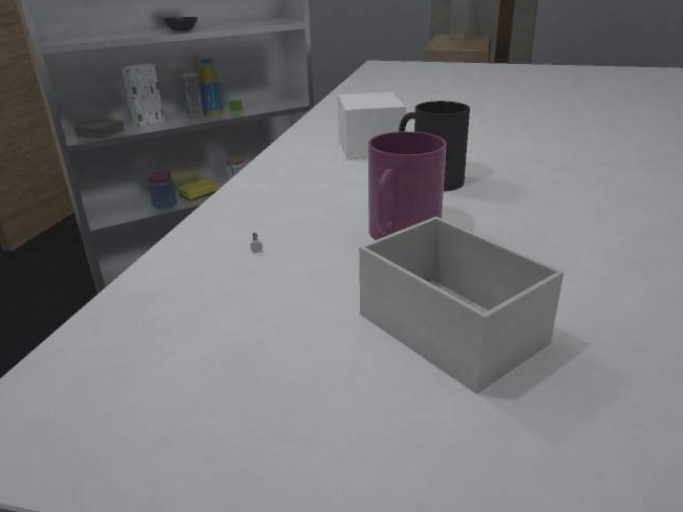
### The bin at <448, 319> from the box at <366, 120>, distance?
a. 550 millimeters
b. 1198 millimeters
a

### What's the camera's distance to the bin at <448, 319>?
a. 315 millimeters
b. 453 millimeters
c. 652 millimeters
b

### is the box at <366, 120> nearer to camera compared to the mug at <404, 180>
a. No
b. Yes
a

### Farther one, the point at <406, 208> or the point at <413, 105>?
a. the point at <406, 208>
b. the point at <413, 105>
b

